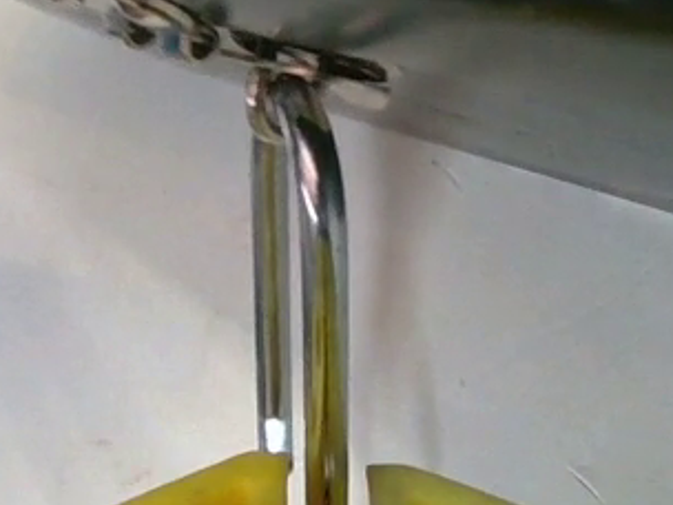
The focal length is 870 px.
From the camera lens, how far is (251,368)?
16.3 centimetres

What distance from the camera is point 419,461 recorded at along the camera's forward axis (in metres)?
0.133

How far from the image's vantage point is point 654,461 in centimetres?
10.8

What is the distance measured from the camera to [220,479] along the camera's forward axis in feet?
0.266

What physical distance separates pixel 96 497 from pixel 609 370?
0.120m

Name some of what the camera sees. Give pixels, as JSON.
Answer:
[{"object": "small metal hasp", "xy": [198, 38]}]

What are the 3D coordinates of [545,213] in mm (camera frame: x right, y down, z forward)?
(30, -6, 124)

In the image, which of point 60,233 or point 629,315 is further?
point 60,233

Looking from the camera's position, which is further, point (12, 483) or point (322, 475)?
point (12, 483)

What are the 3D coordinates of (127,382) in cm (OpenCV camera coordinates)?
(-4.5, 2.7, 18.9)

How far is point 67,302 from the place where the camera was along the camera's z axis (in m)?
0.214

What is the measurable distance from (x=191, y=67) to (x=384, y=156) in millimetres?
65

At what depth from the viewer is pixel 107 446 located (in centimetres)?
19.0

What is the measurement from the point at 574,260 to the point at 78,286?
0.434ft

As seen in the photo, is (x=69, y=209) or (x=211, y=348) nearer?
(x=211, y=348)

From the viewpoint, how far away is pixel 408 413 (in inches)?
5.33

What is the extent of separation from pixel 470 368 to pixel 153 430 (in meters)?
0.078

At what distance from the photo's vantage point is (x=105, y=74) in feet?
0.733
